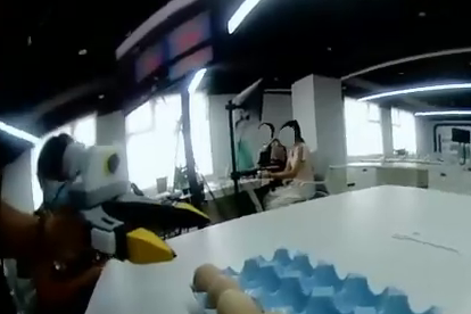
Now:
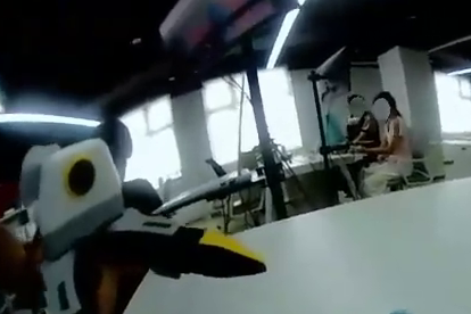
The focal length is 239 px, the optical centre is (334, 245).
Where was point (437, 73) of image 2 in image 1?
[347, 99]
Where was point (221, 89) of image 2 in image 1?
[143, 112]
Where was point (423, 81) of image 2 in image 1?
[333, 107]
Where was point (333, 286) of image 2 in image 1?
[245, 254]
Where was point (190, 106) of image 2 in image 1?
[113, 126]
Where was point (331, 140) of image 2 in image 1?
[241, 166]
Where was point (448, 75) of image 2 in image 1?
[358, 101]
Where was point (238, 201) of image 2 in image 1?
hidden
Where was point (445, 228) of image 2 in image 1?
[322, 222]
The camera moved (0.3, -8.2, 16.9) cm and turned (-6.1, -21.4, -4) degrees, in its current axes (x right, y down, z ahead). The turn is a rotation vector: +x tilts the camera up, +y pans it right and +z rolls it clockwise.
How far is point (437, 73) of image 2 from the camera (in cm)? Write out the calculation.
Same point in image 1: (347, 99)
Lens distortion: too large to triangulate
Depth by eye: about 395.4 cm
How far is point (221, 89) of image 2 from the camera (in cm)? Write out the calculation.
Same point in image 1: (143, 112)
Lens distortion: too large to triangulate
Depth by eye: about 325.2 cm
